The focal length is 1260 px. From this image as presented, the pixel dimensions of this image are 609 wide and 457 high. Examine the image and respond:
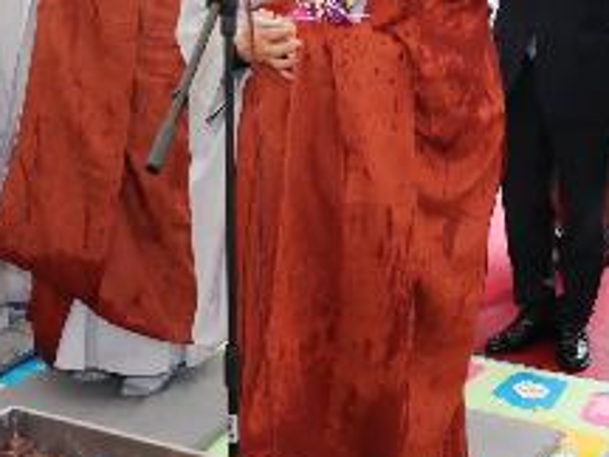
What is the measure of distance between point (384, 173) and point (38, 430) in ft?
3.55

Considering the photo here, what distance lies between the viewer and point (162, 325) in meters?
3.79

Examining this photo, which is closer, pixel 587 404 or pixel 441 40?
pixel 441 40

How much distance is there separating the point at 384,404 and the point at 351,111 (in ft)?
2.09

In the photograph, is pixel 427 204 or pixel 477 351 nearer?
pixel 427 204

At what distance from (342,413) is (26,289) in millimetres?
1998

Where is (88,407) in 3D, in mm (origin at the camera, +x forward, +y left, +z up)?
(3891, 656, -545)

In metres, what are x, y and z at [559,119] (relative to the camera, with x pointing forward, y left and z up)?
(4.02, -0.83, 0.35)

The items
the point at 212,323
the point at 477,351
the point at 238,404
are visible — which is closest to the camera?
the point at 238,404

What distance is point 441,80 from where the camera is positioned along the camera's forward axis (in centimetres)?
264

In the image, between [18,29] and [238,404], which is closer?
[238,404]

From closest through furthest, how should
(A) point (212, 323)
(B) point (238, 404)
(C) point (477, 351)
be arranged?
(B) point (238, 404), (A) point (212, 323), (C) point (477, 351)

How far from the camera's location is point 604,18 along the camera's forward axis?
12.9 ft

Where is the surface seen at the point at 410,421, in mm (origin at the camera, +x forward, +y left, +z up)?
(2764, -233, -422)

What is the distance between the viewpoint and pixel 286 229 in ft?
8.72

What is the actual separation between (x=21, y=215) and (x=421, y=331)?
1461 millimetres

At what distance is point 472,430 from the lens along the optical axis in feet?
11.9

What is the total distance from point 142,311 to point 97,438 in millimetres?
2117

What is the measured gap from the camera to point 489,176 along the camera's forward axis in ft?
9.02

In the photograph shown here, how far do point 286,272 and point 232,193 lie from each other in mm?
399

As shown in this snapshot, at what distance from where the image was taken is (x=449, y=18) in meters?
2.66

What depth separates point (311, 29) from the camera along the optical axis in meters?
2.62

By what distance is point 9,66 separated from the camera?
395 cm
